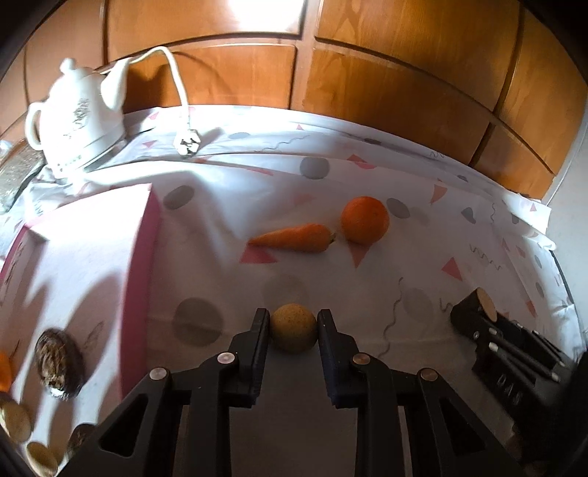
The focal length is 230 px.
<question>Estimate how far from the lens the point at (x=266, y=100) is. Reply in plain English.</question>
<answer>Approximately 30.3cm.</answer>
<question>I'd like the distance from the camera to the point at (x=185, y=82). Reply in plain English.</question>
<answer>It's roughly 26.5cm from the lens.</answer>
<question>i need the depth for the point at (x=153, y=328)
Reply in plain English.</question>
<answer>The depth is 10.8cm.</answer>
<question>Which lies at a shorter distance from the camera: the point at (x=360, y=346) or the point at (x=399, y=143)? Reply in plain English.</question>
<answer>I'd say the point at (x=360, y=346).</answer>
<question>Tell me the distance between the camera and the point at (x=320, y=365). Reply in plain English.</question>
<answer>It's about 11.3cm away.</answer>
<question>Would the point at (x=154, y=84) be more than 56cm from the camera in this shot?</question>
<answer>No</answer>
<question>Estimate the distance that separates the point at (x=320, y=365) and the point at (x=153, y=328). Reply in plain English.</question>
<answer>roughly 9.8cm</answer>
